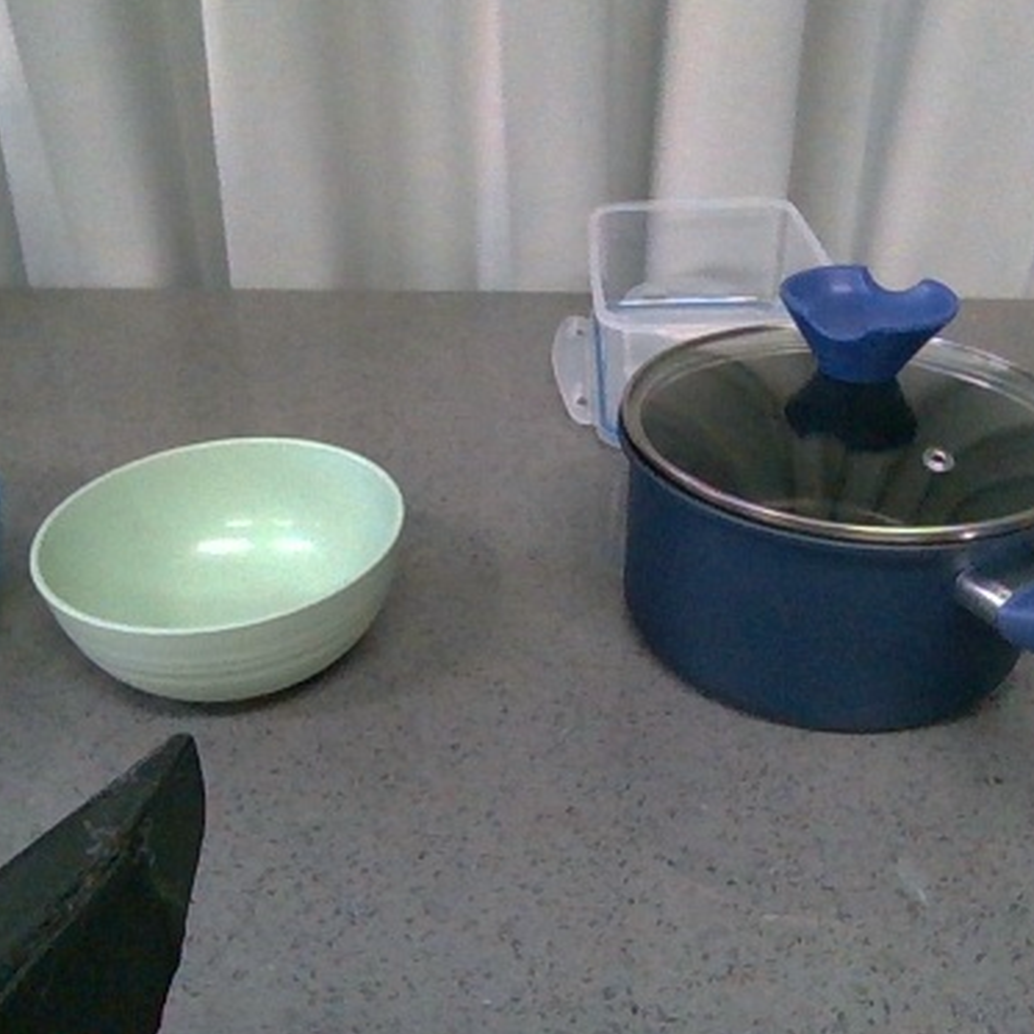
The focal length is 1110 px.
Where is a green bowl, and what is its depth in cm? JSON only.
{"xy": [217, 566], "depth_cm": 46.1}
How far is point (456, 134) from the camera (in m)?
0.745
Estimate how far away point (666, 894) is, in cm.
33.2
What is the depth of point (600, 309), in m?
0.563
